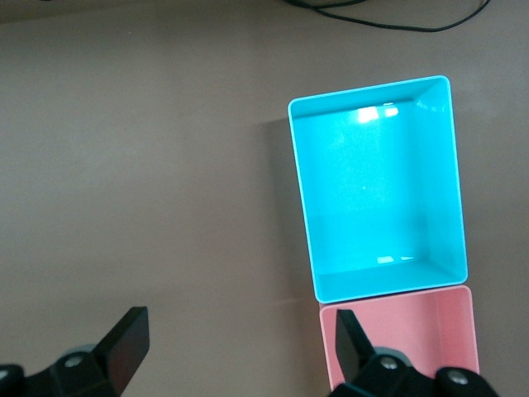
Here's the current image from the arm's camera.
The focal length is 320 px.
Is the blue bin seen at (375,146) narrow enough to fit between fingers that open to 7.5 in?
No
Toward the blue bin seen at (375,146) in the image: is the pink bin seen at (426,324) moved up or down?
Up
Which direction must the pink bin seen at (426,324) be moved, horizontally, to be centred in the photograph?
Left
